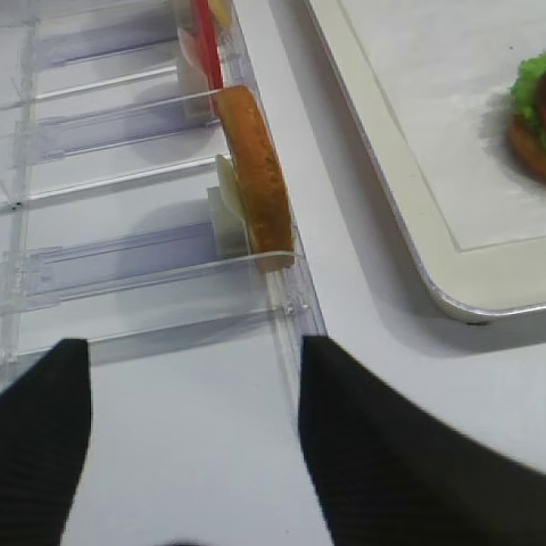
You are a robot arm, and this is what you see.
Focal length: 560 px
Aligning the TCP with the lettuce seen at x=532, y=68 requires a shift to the right.
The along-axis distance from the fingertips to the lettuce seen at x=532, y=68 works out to 10.2 inches.
